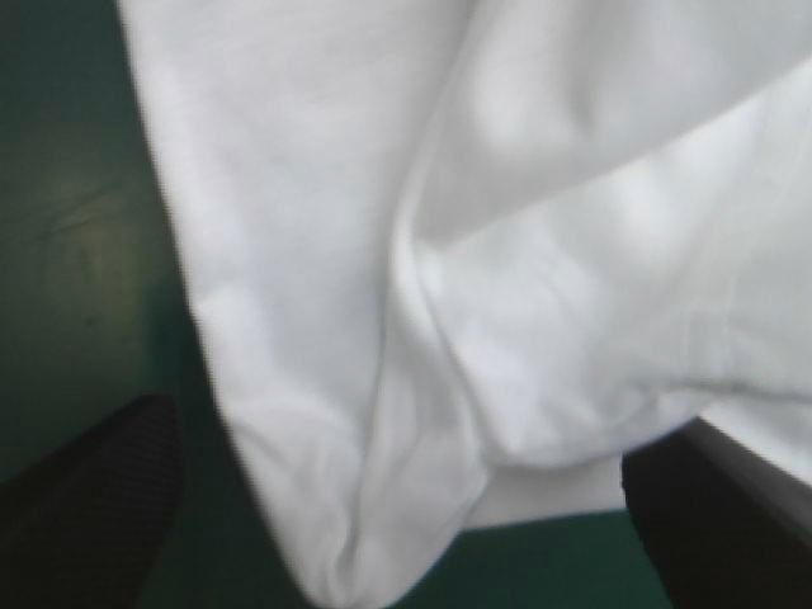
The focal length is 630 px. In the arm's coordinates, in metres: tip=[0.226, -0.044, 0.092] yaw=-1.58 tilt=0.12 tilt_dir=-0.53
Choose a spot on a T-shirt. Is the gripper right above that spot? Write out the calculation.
T-shirt: at (508, 253)
Where the gripper would land: (408, 435)
Offset right in the picture: about 0.020 m
Offset up in the picture: about 0.035 m
Picture right, in the arm's axes = (cos(yaw), sin(yaw)) = (cos(-1.58), sin(-1.58)) = (-0.009, -1.000)
Picture up, in the arm's axes = (-sin(yaw), cos(yaw)) = (1.000, -0.009)
Move = offset right * picture right + offset up * picture up = 0.020 * (-0.009, -1.000) + 0.035 * (1.000, -0.009) = (0.035, -0.020) m
New position = tip + move = (0.226, -0.044) + (0.035, -0.020) = (0.261, -0.064) m
Distance to move = sqrt(0.035^2 + (-0.020)^2) = 0.040 m
Lined up (within 0.02 m)? 0.040 >= 0.02, so no
